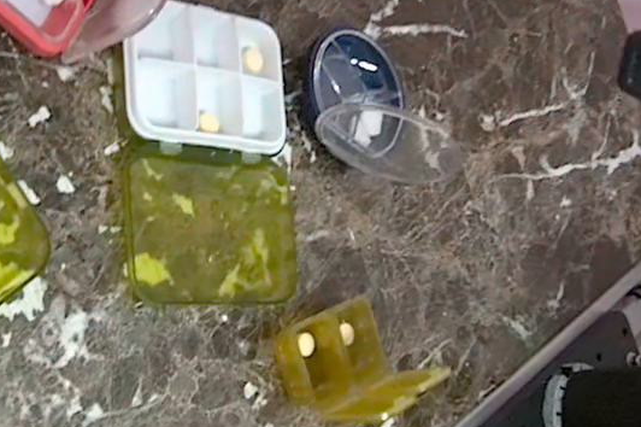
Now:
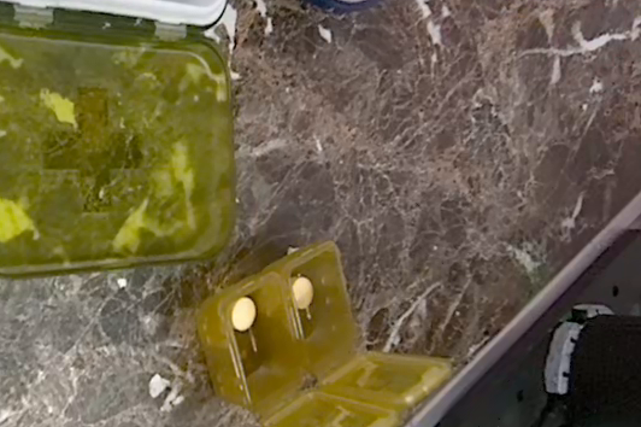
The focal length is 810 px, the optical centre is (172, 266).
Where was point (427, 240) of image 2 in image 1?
[438, 307]
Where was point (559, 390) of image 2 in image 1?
[555, 426]
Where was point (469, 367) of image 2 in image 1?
[480, 407]
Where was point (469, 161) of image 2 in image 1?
[466, 252]
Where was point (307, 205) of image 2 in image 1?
[346, 276]
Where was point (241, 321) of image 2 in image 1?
[305, 348]
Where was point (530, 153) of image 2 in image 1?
[515, 249]
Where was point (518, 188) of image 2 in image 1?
[508, 274]
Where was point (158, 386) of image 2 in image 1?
[250, 391]
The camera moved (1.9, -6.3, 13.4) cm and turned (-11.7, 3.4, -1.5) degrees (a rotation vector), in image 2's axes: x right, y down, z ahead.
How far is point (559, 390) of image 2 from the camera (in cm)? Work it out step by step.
In image 1: (555, 426)
Lens distortion: small, but non-square pixels can throw off triangulation
Depth: about 39.4 cm
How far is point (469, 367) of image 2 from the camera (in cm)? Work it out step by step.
In image 1: (480, 407)
Lens distortion: small, but non-square pixels can throw off triangulation
Depth: about 38.1 cm
